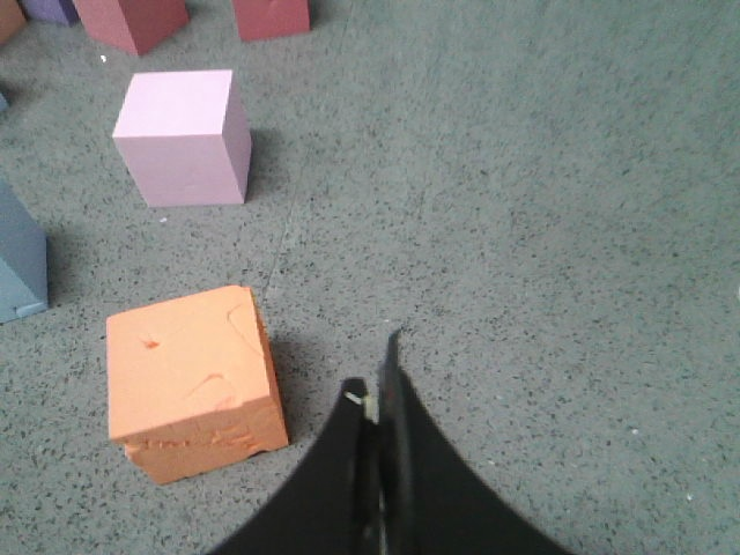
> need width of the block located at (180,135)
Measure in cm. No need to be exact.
9cm
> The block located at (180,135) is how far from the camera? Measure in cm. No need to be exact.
32cm
